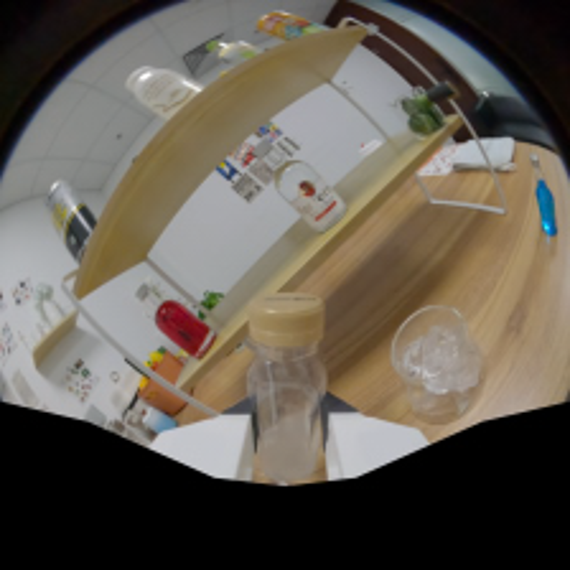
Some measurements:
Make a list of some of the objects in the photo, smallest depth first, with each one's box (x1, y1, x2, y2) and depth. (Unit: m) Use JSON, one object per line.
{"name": "clear glass of ice", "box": [392, 305, 483, 422], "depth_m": 0.130}
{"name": "clear bottle with white label", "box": [275, 160, 346, 232], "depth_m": 0.169}
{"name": "wooden shelf", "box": [176, 115, 463, 389], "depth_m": 0.183}
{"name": "red liquid bottle", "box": [137, 285, 216, 359], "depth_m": 0.203}
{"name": "small green plant", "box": [198, 290, 224, 321], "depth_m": 1.391}

